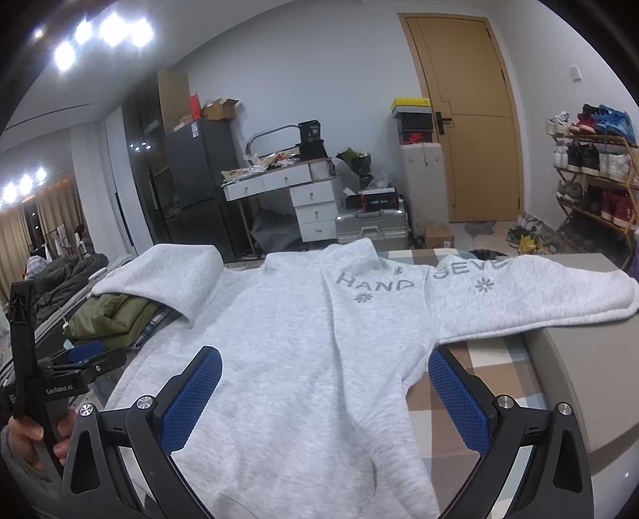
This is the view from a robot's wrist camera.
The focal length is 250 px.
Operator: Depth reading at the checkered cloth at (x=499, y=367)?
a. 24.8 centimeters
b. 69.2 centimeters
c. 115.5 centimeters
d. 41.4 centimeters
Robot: a.
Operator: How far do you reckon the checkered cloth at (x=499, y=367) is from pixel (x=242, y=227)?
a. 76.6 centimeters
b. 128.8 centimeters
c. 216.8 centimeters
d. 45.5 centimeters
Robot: c.
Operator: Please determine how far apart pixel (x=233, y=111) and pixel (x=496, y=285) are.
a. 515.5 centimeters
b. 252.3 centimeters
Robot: b.
